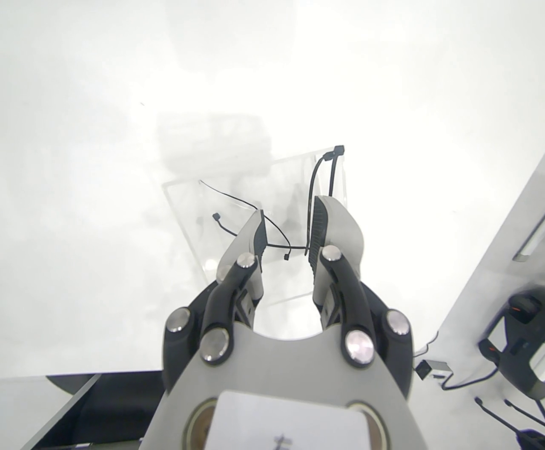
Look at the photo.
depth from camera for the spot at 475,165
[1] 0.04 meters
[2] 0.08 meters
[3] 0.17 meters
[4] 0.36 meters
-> 3
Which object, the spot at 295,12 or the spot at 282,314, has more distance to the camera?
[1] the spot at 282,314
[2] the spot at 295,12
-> 1
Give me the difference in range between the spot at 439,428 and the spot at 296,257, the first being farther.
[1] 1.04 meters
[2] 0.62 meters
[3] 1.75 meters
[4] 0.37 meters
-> 3
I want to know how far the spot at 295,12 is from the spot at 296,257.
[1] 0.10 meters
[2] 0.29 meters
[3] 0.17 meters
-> 3
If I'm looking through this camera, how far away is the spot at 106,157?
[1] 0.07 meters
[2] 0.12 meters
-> 2
